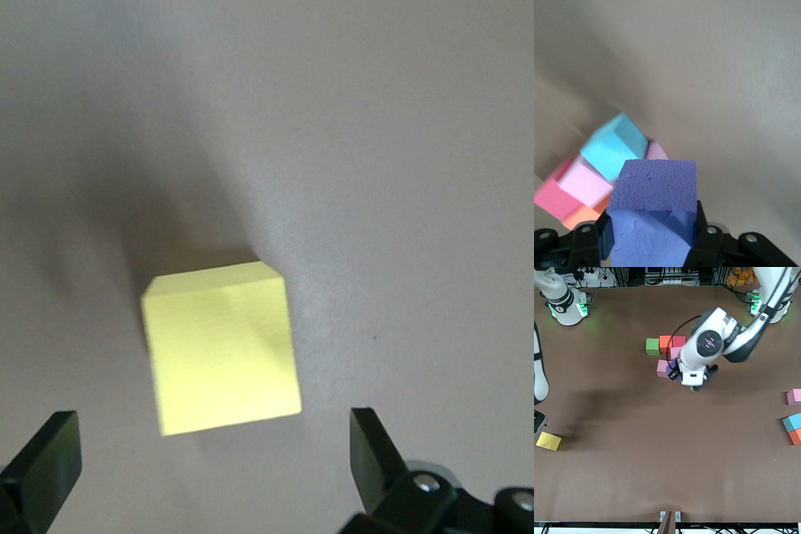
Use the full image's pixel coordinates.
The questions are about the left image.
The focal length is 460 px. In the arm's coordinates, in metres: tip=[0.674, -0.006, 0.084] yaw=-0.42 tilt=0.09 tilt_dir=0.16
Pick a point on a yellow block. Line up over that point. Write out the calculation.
Yellow block: pixel (220, 351)
Going straight down, the gripper lands at: (214, 385)
Error right in the picture: about 0.002 m
Error up in the picture: about 0.015 m
Picture right, in the arm's axes = (cos(yaw), sin(yaw)) = (cos(-0.42), sin(-0.42)) = (0.913, -0.408)
Picture up, in the arm's axes = (-sin(yaw), cos(yaw)) = (0.408, 0.913)
Move = error right * picture right + error up * picture up = 0.002 * (0.913, -0.408) + 0.015 * (0.408, 0.913) = (0.008, 0.013) m
Goal = tip + move = (0.674, -0.006) + (0.008, 0.013) = (0.682, 0.007) m
Length of the move = sqrt(0.008^2 + 0.013^2) = 0.015 m
Lined up to begin with (within 0.02 m)? 0.015 < 0.02, so yes
